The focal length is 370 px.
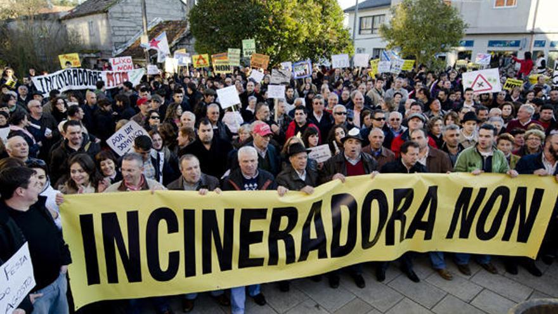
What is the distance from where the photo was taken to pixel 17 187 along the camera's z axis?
2592mm

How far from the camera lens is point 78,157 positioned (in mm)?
3812

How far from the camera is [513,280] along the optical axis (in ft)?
14.9

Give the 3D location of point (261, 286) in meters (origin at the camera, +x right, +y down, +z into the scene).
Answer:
(-0.21, 1.53, 4.37)

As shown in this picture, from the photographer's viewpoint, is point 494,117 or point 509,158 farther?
point 494,117

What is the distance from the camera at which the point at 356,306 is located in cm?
405

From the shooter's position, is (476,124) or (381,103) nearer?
(476,124)

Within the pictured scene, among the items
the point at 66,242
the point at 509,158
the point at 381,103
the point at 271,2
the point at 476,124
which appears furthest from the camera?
the point at 271,2

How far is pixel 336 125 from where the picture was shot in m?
6.19

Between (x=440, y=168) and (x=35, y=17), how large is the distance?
32.0 metres

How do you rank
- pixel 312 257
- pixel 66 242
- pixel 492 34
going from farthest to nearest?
pixel 492 34, pixel 312 257, pixel 66 242

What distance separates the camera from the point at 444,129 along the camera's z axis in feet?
18.8

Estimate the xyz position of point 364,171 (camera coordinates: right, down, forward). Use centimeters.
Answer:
(109, 19, 473)

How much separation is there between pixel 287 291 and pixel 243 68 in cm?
1554

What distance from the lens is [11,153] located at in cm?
440

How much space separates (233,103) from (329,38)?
12.1 metres

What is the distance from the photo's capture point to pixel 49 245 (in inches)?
111

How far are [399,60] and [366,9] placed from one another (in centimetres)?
3140

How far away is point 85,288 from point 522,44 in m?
34.8

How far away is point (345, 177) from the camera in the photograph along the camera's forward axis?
4090mm

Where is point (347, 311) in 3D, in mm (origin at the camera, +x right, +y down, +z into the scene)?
(730, 1651, 3969)

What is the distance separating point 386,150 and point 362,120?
2488mm

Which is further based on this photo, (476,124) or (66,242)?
(476,124)
